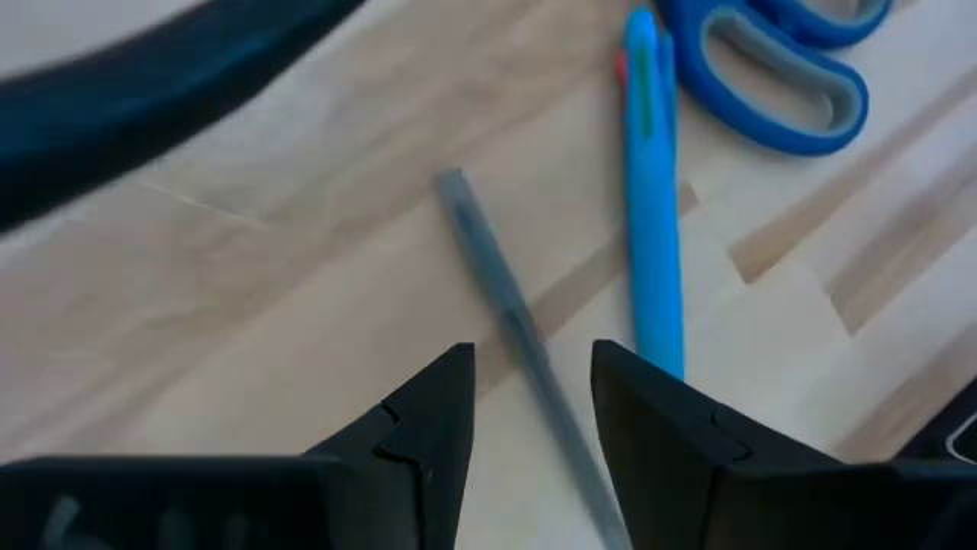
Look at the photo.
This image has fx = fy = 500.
Would a coin placed midway between the thin grey pencil near column 519, row 327 and the blue-handled scissors near column 779, row 69 be on the left of the blue-handled scissors near column 779, row 69 in the photo? yes
From the camera's view, does putting your hand on the left side of the thin grey pencil near column 519, row 327 and pushing move the thin grey pencil near column 519, row 327 toward the blue-handled scissors near column 779, row 69? yes
